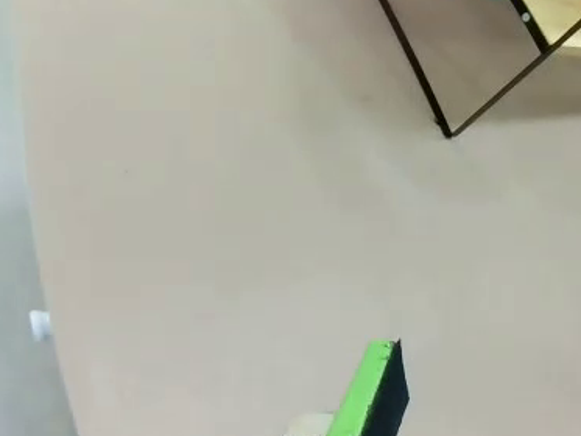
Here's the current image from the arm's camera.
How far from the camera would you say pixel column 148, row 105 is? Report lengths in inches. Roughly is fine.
about 18 in
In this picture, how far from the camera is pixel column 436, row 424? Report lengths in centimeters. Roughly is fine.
about 44 cm
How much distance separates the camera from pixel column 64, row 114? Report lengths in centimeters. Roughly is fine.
about 42 cm
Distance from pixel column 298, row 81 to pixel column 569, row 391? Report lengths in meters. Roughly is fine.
about 0.42 m
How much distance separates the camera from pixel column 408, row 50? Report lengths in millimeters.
about 610 mm
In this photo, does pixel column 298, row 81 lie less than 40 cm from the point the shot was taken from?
no
